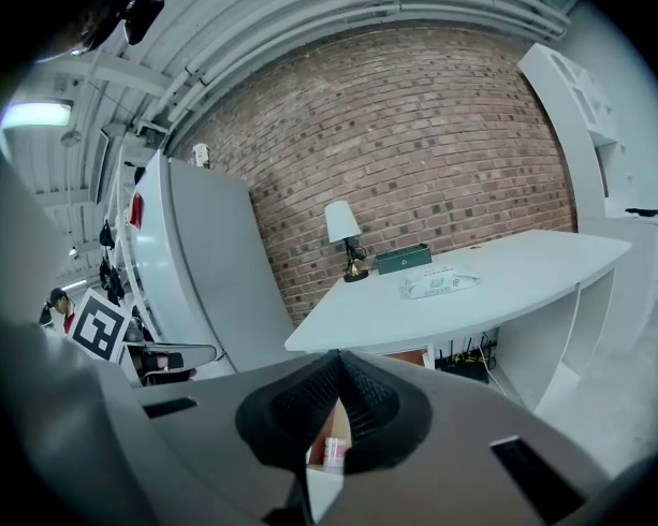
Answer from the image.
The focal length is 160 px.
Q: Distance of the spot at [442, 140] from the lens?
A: The camera is 67.1 centimetres from the spot at [442, 140].
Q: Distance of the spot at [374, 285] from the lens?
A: The camera is 65.2 centimetres from the spot at [374, 285].
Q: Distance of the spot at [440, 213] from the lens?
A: The camera is 75.7 centimetres from the spot at [440, 213].
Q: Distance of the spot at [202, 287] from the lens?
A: The camera is 55.2 centimetres from the spot at [202, 287].
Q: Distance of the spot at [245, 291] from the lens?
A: The camera is 76.7 centimetres from the spot at [245, 291].
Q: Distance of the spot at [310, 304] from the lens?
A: The camera is 106.9 centimetres from the spot at [310, 304].
